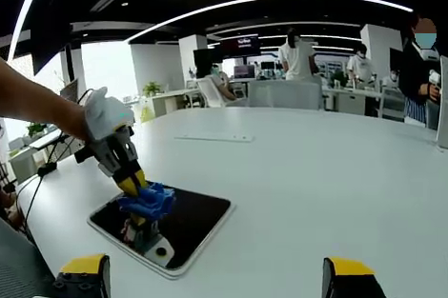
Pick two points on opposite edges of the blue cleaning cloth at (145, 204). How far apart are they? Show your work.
Physical size ~ 8.2 cm
Opposite edges: (130, 212), (173, 191)
Size in pixels = sqrt((173 - 130)**2 + (212 - 191)**2) = 48 px
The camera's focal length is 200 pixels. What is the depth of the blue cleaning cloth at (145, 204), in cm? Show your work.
Depth = focal length * physical size / size in pixels = 200 * 8.2 / 48 = 34.2 cm
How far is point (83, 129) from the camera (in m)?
0.29
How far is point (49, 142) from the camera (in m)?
0.84
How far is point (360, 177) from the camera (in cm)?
33.3
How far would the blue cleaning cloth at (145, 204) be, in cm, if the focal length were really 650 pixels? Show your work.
Depth = focal length * physical size / size in pixels = 650 * 8.2 / 48 = 111.0 cm
